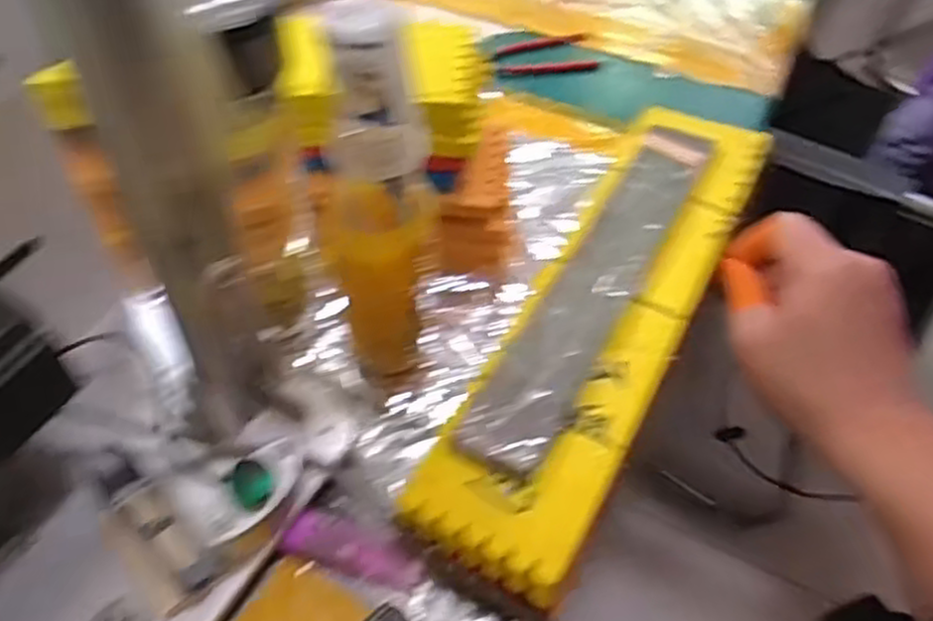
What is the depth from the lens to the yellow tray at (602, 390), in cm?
43.7
